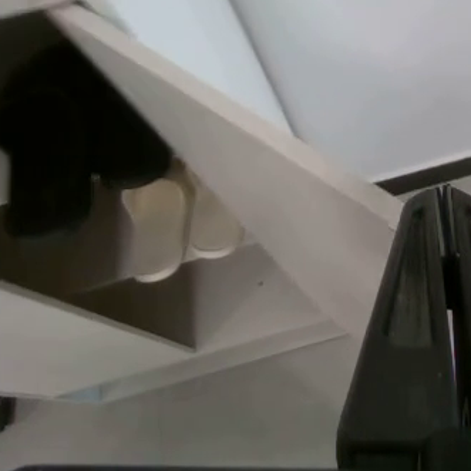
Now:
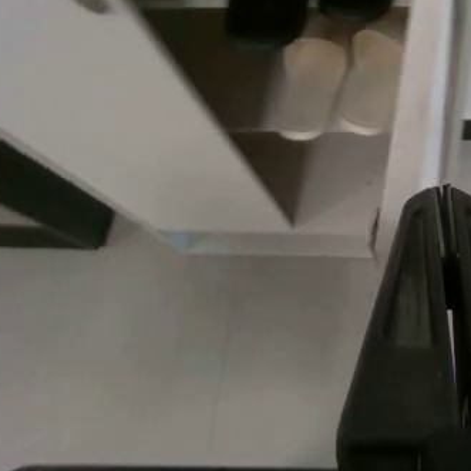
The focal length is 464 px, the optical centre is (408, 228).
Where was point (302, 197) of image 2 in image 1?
[196, 323]
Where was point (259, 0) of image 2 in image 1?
[38, 193]
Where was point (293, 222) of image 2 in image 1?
[194, 347]
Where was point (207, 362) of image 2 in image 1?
out of view
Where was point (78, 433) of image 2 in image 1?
out of view
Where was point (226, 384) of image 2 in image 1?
out of view
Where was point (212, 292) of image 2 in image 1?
[137, 437]
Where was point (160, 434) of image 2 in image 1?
out of view
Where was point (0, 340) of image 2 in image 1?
out of view
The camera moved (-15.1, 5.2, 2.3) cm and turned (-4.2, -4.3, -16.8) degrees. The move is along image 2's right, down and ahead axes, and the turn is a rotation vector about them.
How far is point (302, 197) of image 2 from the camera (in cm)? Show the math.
Same point in image 1: (196, 323)
Lens distortion: small
Corrected for the turn = (196, 323) rotated by (4.2, 4.3, 16.8) degrees = (225, 229)
Shift in x = 225 - 302 = -77 px
Pixels from centre = 225 - 408 = -183 px
Depth = (focal length × move right - pixels from centre × move ahead) / shift = (464 × (-15.1) - (-183) × 2.3) / (-77) = (-7006.4 - (-420.9)) / (-77) = -6585.5 / (-77) = 85.5 cm
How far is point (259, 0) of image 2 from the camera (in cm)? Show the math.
Same point in image 1: (38, 193)
Lens distortion: small
Corrected for the turn = (38, 193) rotated by (4.2, 4.3, 16.8) degrees = (115, 65)
Shift in x = 115 - 259 = -144 px
Pixels from centre = 115 - 408 = -293 px
Depth = (focal length × move right - pixels from centre × move ahead) / shift = (464 × (-15.1) - (-293) × 2.3) / (-144) = (-7006.4 - (-673.9)) / (-144) = -6332.5 / (-144) = 44.0 cm
